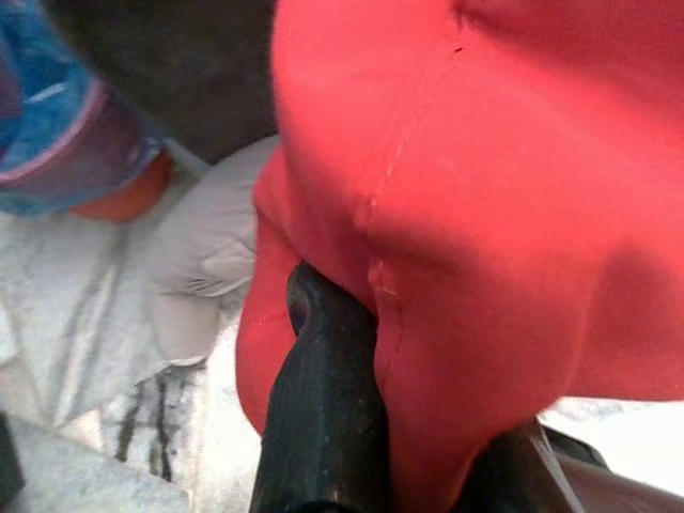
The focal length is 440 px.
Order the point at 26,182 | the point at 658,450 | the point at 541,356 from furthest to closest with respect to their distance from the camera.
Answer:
the point at 658,450, the point at 26,182, the point at 541,356

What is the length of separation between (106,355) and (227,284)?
0.26 m

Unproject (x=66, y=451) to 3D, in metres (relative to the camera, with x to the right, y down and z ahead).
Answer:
(-0.420, 0.296, 0.652)

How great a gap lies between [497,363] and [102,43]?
343mm

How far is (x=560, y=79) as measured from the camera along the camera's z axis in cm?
6.4

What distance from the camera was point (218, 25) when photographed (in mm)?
324

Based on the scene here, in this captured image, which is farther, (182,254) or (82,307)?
(82,307)

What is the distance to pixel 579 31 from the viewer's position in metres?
0.06

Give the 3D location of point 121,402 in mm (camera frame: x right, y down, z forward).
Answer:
(-341, 224, 661)

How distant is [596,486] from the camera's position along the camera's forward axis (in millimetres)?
84

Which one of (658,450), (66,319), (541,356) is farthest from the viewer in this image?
(66,319)

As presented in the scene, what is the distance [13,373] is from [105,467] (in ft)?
0.71

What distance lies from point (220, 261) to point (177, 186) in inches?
10.86

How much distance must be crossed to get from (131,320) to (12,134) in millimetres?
304

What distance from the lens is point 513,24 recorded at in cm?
6.2

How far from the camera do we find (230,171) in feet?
1.61

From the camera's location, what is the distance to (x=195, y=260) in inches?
20.20

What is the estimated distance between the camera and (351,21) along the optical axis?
64 millimetres

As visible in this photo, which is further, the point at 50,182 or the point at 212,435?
the point at 212,435

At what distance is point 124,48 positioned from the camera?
1.005 feet

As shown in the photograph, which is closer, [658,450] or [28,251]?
[658,450]

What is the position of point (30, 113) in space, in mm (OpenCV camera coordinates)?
(-377, -171, 518)

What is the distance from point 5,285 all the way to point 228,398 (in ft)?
1.41
